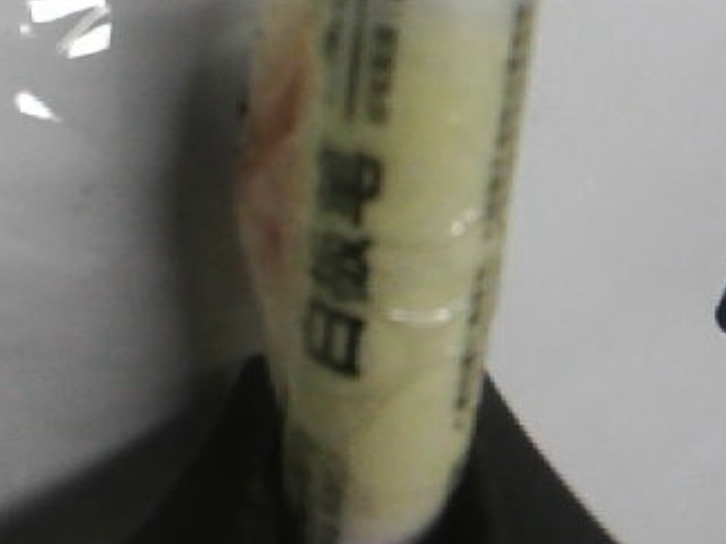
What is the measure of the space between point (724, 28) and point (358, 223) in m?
0.060

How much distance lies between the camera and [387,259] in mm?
81

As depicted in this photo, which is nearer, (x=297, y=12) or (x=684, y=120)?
(x=297, y=12)

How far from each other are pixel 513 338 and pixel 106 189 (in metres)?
0.050

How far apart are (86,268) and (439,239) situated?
0.033 m

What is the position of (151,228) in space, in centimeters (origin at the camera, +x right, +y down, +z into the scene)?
(-1.9, -0.4, 9.9)

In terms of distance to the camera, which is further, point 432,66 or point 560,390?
point 560,390

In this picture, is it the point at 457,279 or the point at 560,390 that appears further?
the point at 560,390

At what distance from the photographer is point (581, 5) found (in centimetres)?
11.0

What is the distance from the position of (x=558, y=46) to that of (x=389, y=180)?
0.041 meters

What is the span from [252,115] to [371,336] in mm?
25

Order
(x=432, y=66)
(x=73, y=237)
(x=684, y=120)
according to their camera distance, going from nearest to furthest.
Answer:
(x=432, y=66) < (x=73, y=237) < (x=684, y=120)

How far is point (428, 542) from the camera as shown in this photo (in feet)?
0.315

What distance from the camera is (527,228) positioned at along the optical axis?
0.118m

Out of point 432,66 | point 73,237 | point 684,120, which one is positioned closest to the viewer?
point 432,66

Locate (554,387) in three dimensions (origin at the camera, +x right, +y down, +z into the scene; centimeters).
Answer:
(2.2, 1.3, 12.9)

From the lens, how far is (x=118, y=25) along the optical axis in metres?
0.091

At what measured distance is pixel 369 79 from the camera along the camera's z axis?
75mm

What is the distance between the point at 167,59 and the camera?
9.4 centimetres

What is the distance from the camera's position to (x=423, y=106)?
7.5 cm

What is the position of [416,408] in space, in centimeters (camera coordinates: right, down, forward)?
(0.4, 1.0, 8.8)

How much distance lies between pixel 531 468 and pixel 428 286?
0.067ft

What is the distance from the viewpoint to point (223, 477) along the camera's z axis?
0.293 feet
